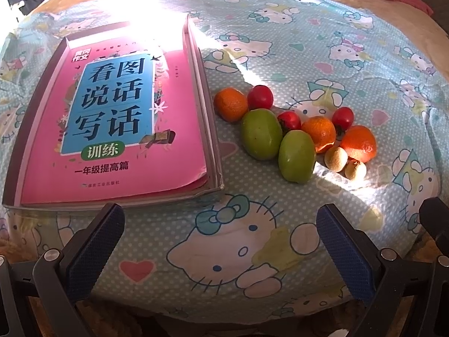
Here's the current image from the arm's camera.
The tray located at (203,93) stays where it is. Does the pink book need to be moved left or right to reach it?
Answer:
Right
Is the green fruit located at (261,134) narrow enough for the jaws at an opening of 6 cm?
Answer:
Yep
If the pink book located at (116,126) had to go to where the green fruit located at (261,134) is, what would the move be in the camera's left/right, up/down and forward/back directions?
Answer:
15.3 cm right, 1.0 cm down, 1.6 cm back
